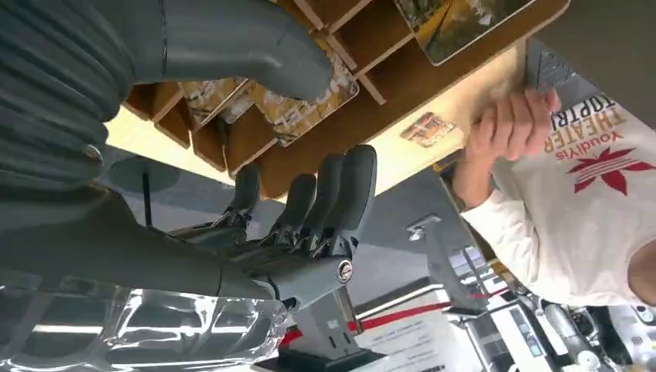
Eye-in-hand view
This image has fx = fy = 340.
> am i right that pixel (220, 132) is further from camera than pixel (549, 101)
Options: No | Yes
No
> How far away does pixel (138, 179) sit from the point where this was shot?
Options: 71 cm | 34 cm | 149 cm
149 cm
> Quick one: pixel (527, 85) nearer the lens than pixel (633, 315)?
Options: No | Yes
Yes
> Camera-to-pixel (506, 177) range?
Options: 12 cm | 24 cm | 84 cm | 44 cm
84 cm
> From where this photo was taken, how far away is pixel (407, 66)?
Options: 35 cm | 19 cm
19 cm
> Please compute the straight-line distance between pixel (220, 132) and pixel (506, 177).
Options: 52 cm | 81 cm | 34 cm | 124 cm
81 cm
